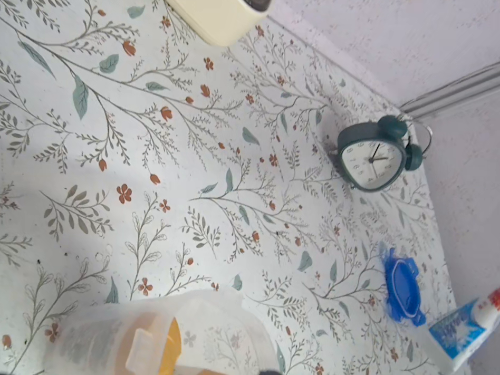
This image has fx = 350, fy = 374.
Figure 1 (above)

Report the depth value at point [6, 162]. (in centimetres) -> 22.3cm
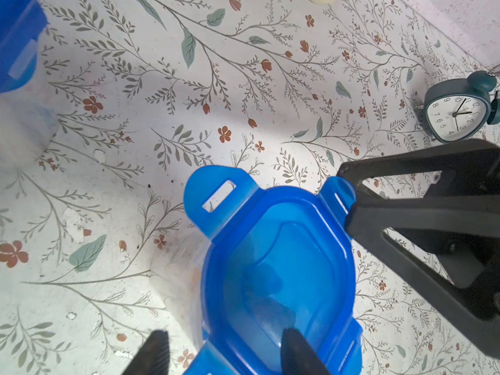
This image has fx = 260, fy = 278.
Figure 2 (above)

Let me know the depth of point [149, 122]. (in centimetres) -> 23.7cm
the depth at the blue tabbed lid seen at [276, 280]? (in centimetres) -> 11.8cm
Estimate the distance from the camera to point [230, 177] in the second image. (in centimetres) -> 11.0cm
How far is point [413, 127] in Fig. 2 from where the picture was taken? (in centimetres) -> 44.5cm
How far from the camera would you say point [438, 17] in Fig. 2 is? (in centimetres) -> 54.8cm
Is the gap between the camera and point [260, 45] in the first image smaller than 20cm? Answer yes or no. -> No
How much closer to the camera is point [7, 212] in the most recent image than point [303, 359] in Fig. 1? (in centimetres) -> 23.3cm
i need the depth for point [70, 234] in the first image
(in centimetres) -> 24.8cm
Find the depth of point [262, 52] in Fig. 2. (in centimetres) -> 31.1cm
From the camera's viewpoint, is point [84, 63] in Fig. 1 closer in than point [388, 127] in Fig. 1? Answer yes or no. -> Yes
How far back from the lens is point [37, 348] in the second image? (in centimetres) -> 17.8cm
